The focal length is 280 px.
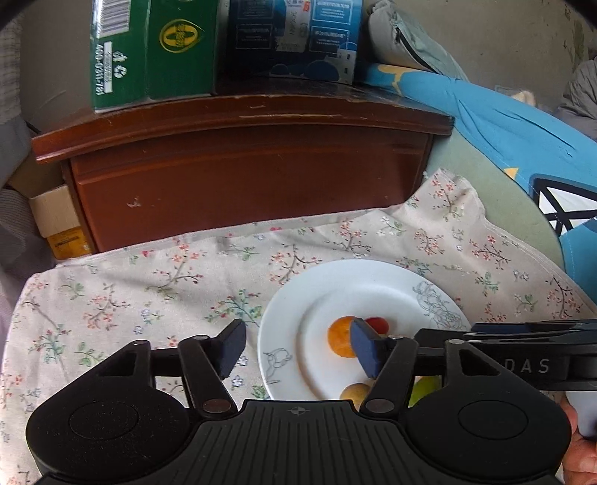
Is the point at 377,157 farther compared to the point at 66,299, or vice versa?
the point at 377,157

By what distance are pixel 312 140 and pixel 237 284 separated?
0.548 ft

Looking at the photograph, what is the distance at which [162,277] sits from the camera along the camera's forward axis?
10.38 inches

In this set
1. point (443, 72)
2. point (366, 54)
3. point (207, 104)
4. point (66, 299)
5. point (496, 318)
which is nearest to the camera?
point (207, 104)

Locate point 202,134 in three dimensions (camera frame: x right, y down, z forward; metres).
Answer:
(-0.090, -0.112, 0.227)

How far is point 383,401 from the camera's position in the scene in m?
0.06

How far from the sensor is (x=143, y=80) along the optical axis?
16.8cm

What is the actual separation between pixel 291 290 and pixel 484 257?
25.3 cm

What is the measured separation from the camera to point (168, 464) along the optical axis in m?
0.04

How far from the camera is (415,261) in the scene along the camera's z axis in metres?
0.31

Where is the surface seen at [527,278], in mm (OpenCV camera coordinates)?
(264, 24, 244)

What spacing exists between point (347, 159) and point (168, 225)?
0.22m

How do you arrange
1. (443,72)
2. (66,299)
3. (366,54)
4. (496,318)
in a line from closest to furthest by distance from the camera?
(66,299), (496,318), (443,72), (366,54)

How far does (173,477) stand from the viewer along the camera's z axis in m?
0.04

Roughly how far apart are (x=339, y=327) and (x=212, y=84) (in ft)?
0.74

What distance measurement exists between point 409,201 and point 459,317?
0.20 meters

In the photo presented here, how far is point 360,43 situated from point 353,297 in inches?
16.82

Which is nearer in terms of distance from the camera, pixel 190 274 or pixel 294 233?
pixel 190 274

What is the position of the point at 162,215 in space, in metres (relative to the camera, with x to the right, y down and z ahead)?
(-0.145, -0.044, 0.268)

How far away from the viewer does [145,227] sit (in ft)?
0.88

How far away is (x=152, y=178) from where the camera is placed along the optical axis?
23.6 centimetres

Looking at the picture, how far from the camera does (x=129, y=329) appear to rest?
214 mm

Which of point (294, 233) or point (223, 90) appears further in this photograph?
point (294, 233)
